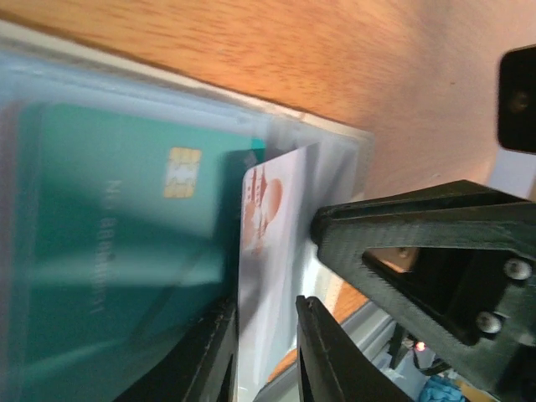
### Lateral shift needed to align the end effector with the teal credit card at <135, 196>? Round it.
Left 3 cm.

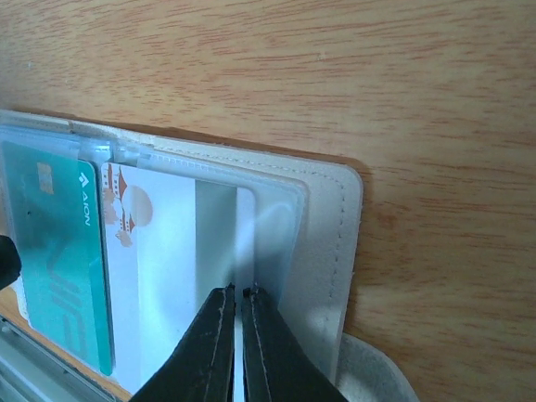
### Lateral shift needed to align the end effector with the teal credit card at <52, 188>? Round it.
Left 7 cm.

